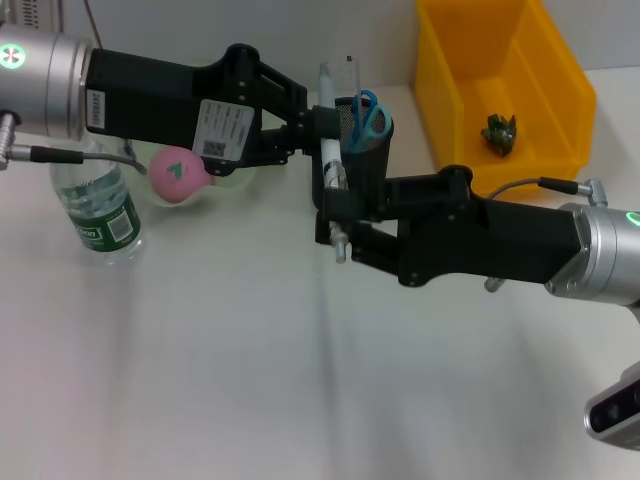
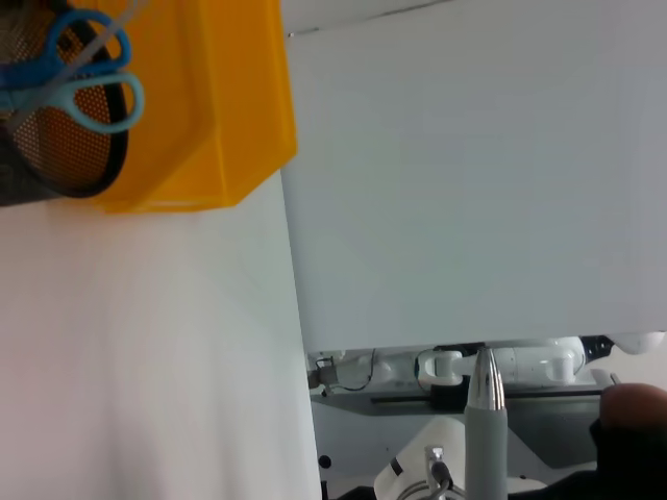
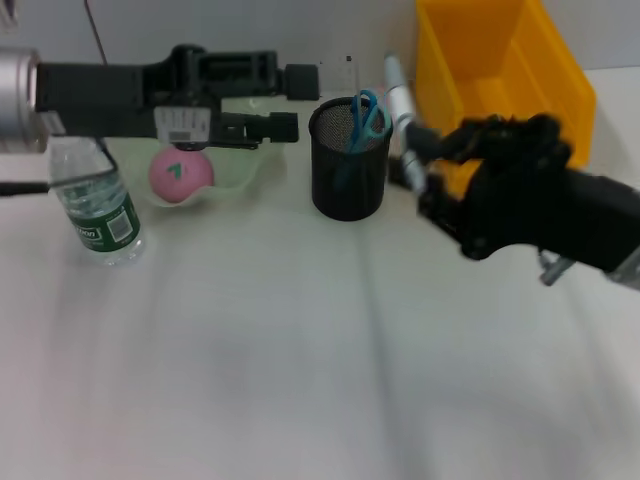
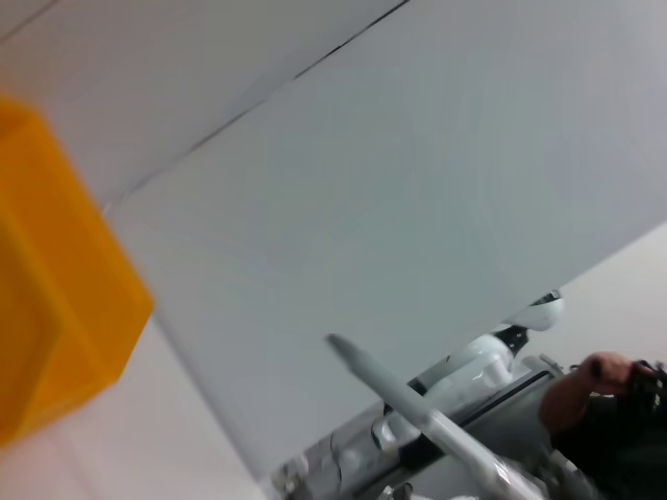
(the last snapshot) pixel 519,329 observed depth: 81.1 inches
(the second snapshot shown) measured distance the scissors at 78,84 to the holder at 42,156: 1.4 inches
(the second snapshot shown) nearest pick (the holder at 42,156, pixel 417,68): The holder at 42,156
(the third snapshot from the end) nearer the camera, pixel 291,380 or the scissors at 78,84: The scissors at 78,84
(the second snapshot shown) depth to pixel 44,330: 14.8 inches
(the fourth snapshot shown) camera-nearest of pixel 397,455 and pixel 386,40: Pixel 386,40
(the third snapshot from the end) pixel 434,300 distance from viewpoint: 30.3 inches
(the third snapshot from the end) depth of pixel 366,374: 73.8 inches
